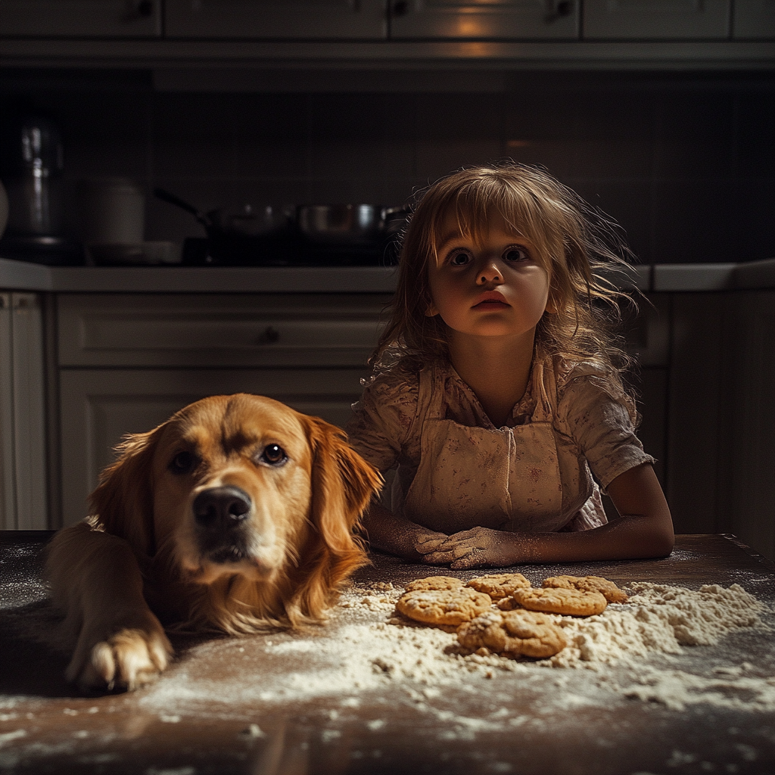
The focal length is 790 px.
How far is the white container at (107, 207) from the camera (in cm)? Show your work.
Edge pixels: (79, 211), (144, 211)
Real span ~ 22.6 cm
Apparent span = 144 - 79 = 65 px
Depth = focal length * real span / apparent span = 790 * 22.6 / 65 = 274.7 cm
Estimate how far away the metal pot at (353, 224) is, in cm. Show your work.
Edge pixels: (297, 224), (404, 224)
Real span ~ 31.8 cm
Apparent span = 404 - 297 = 107 px
Depth = focal length * real span / apparent span = 790 * 31.8 / 107 = 234.8 cm
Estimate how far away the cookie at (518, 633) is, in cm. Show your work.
Edge pixels: (458, 626), (566, 639)
Real span ~ 9.4 cm
Apparent span = sqrt((566 - 458)**2 + (639 - 626)**2) = 109 px
Depth = focal length * real span / apparent span = 790 * 9.4 / 109 = 68.1 cm
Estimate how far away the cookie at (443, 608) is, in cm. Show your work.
Edge pixels: (396, 606), (490, 606)
Real span ~ 9.0 cm
Apparent span = 490 - 396 = 94 px
Depth = focal length * real span / apparent span = 790 * 9.0 / 94 = 75.6 cm
